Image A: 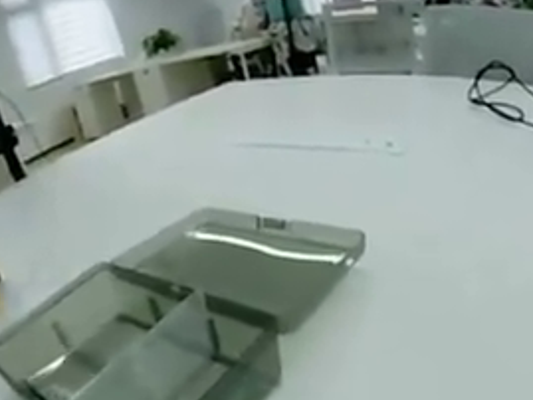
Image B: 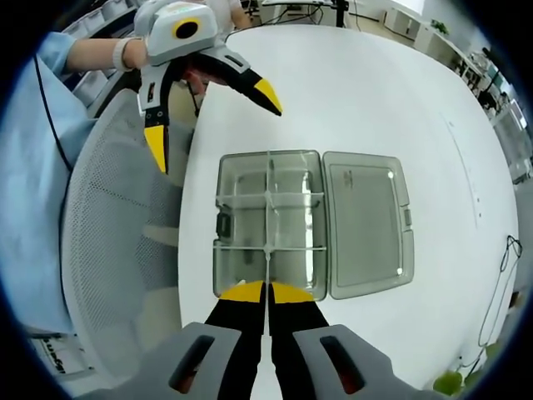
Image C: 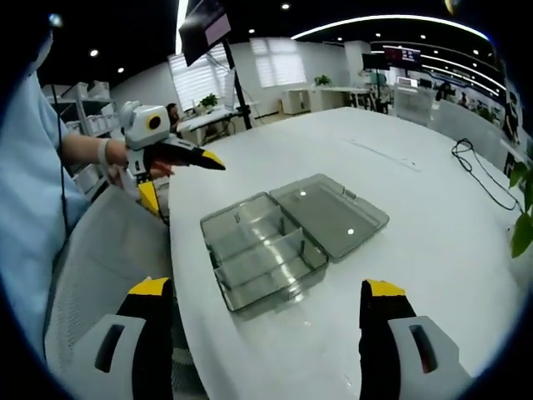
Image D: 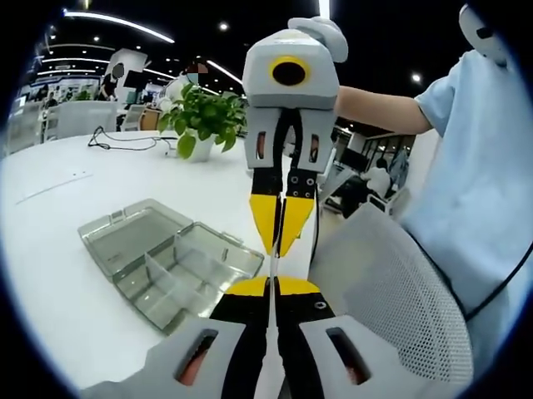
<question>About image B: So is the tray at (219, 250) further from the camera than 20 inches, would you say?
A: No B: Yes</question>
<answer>A</answer>
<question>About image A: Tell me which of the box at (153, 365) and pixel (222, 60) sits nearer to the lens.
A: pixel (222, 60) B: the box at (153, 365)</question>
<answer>B</answer>
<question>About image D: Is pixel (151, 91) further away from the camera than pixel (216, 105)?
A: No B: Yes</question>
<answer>B</answer>
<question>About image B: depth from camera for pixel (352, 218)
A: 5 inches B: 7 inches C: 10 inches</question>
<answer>B</answer>
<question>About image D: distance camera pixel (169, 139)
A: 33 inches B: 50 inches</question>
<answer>A</answer>
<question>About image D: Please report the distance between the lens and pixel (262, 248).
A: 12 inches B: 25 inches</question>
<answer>A</answer>
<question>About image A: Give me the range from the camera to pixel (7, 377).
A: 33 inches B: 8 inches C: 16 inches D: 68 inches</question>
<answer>B</answer>
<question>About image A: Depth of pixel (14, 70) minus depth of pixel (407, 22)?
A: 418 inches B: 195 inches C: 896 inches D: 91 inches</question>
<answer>D</answer>
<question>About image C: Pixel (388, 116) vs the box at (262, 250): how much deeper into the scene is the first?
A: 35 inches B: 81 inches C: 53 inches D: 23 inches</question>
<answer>D</answer>
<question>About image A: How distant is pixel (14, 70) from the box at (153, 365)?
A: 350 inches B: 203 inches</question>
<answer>B</answer>
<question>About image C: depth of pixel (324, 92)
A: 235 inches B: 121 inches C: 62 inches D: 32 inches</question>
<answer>B</answer>
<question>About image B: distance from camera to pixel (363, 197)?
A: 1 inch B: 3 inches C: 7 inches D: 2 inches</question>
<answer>C</answer>
